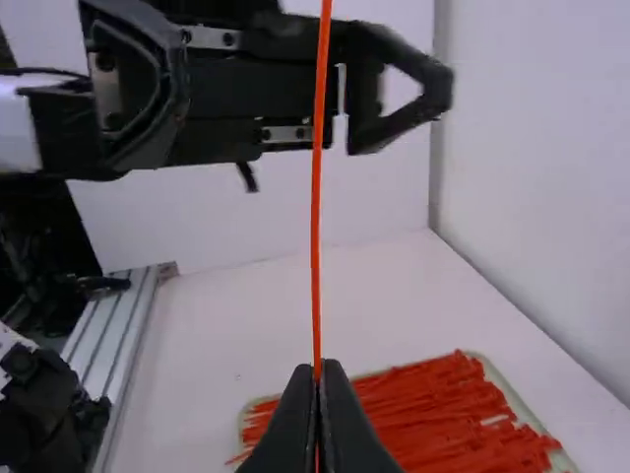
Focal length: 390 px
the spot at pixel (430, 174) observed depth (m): 0.92
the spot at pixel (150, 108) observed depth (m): 0.13
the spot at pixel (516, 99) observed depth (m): 0.64
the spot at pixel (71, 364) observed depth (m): 0.61
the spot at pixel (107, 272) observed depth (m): 0.86
